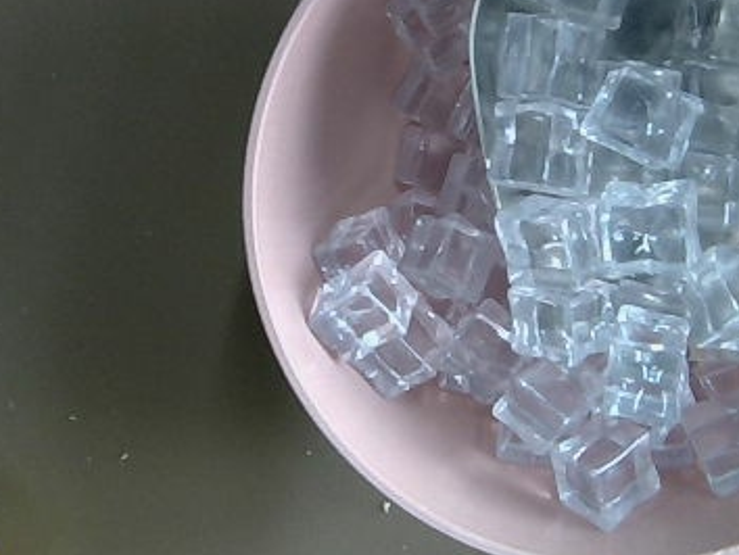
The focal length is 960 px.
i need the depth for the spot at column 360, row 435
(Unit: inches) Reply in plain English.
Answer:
The estimated depth of the spot at column 360, row 435 from the camera is 11.2 inches.
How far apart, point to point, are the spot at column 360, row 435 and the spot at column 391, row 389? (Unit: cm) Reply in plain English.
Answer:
Straight-line distance, the spot at column 360, row 435 to the spot at column 391, row 389: 2.3 centimetres.
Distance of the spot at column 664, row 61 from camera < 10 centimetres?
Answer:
no
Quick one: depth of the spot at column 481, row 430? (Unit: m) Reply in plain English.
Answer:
Relative to the camera, the spot at column 481, row 430 sits at a depth of 0.315 metres.
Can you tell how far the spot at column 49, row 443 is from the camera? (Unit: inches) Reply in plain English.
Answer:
Relative to the camera, the spot at column 49, row 443 sits at a depth of 14.6 inches.
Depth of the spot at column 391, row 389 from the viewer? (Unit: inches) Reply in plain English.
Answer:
From where the picture was taken, the spot at column 391, row 389 is about 11.9 inches away.
